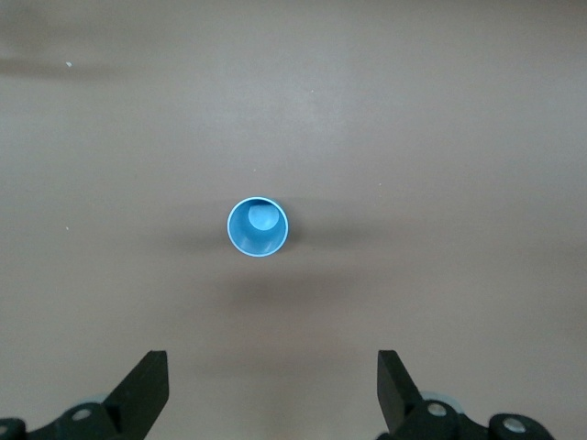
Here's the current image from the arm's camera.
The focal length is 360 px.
Question: In this picture, how far from the camera is pixel 134,412?
Answer: ~120 millimetres

Question: distance camera pixel 572,287
Answer: ~598 millimetres

Question: From this vantage point, how far off is pixel 113,377?
Answer: ~613 millimetres

Question: Report the depth difference of pixel 334,427 with respect to pixel 185,157.
Answer: ~103 millimetres

Question: Report the depth value at pixel 327,310.
Answer: ~597 millimetres

Question: What's the distance from my viewpoint to pixel 47,118?
Answer: ~524 millimetres

